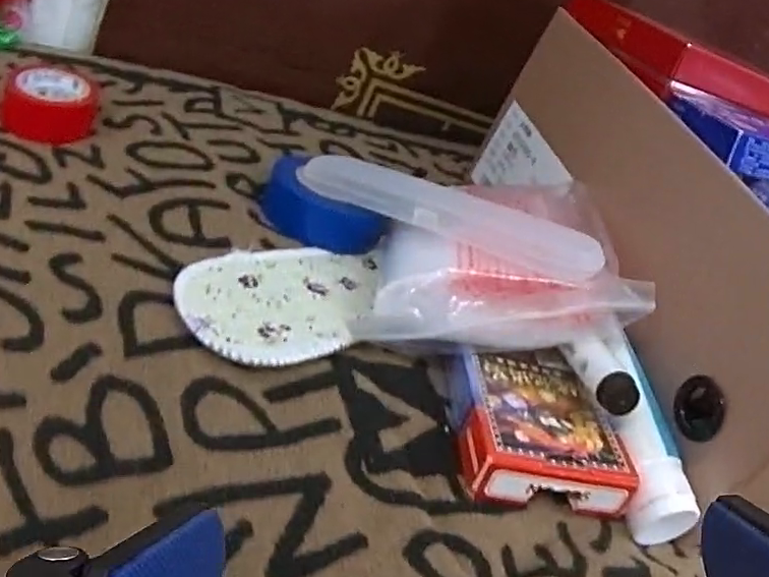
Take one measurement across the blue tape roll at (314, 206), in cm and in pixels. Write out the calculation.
Physical size ≈ 5.4 cm
Edges: (269, 175), (365, 253)
Size in the image = √((365 - 269)² + (253 - 175)²) = 124 px
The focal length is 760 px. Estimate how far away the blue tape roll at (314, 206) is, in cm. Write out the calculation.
Distance from the camera = focal length × physical size / size in the image = 760 × 5.4 / 124 = 33.1 cm
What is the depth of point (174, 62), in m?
0.419
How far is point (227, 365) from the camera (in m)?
0.250
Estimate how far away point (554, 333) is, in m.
0.292
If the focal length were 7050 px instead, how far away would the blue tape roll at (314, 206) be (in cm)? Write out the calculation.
Distance from the camera = focal length × physical size / size in the image = 7050 × 5.4 / 124 = 307.0 cm
